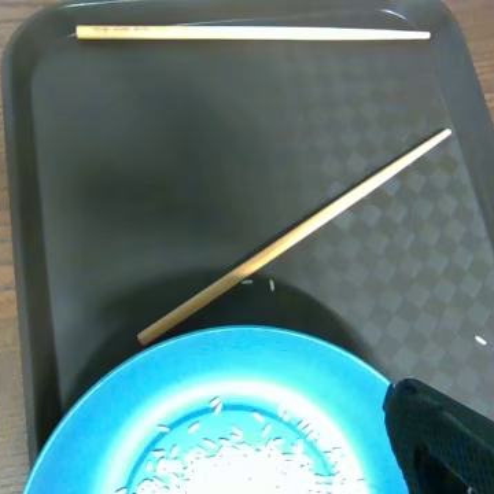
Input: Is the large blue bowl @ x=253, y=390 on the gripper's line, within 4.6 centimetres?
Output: Nope.
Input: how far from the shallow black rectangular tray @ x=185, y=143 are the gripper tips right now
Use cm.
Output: ~20.9 centimetres.
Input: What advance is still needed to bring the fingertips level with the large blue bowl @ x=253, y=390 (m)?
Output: ~0.111 metres.
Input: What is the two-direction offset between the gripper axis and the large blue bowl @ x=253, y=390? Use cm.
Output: Right 3.4 centimetres, then down 10.2 centimetres.
